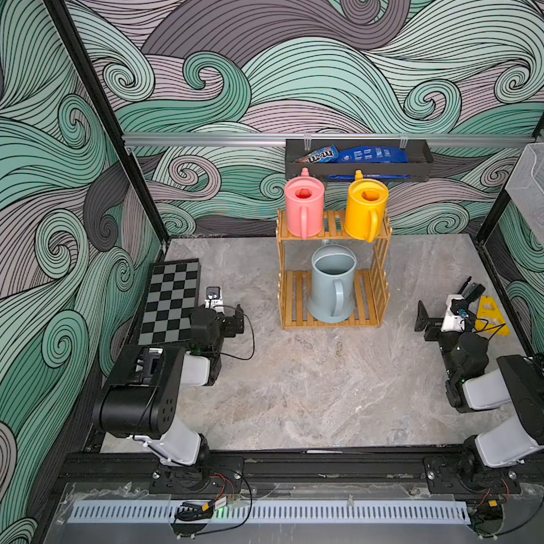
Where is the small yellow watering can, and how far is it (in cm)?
(366, 199), 75.9 cm
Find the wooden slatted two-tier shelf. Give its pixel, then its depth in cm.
(372, 290), 105.5 cm
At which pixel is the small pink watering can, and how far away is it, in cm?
(304, 197), 76.6 cm
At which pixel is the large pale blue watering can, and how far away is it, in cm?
(333, 270), 84.6 cm
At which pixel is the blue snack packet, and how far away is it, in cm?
(397, 154), 94.0 cm
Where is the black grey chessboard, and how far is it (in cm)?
(174, 284), 105.4 cm
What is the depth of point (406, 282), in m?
1.103
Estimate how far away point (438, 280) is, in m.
1.109
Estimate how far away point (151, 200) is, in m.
1.141
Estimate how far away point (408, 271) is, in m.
1.141
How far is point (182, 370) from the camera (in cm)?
52.8
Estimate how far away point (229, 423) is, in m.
0.823
